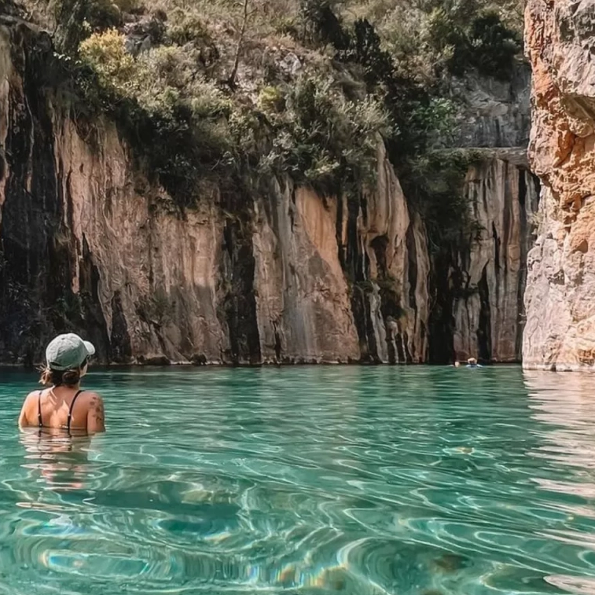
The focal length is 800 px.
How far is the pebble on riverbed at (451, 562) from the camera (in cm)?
287.3
